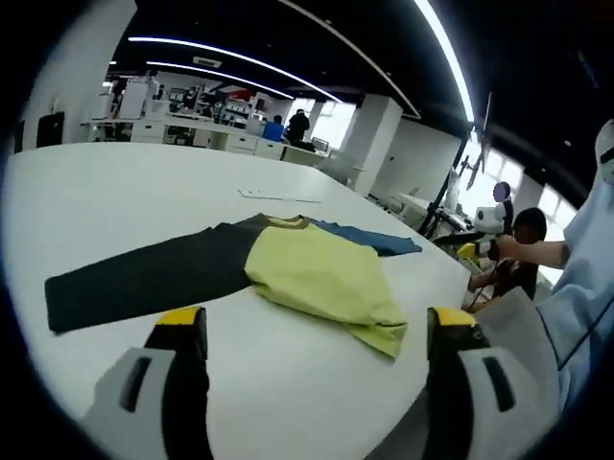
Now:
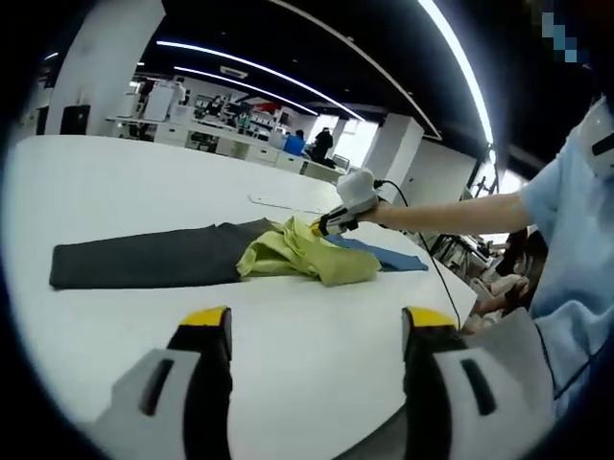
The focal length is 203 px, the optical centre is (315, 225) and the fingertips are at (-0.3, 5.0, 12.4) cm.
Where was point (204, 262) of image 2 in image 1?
[207, 271]
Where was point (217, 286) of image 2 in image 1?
[224, 297]
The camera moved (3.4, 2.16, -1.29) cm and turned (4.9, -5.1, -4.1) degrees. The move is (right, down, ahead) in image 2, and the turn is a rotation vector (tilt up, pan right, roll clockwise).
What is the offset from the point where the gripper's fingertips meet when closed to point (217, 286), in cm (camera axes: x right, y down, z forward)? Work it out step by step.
In image 1: (224, 297)
Lens distortion: significant, but it mostly cancels in the depth
Corrected for the turn = (224, 297) rotated by (-4.9, 5.1, 4.1) degrees = (237, 308)
Parallax in y = 308 - 286 = 22 px
Pixels from centre = 308 - 225 = 83 px
Depth = (focal length × move down - pixels from centre × move ahead) / parallax = (203 × 2.16 - 83 × (-1.29)) / 22 = (438.48 - (-107.07)) / 22 = 545.55 / 22 = 24.8 cm
Right of the camera ≈ -13.6 cm
Down from the camera ≈ 8.4 cm
Offset = (right, down, depth) - fingertips = (-13.6, 8.4, 24.8) - (-0.3, 5.0, 12.4) = (-13.3, 3.4, 12.4) cm
Between the fingers? no
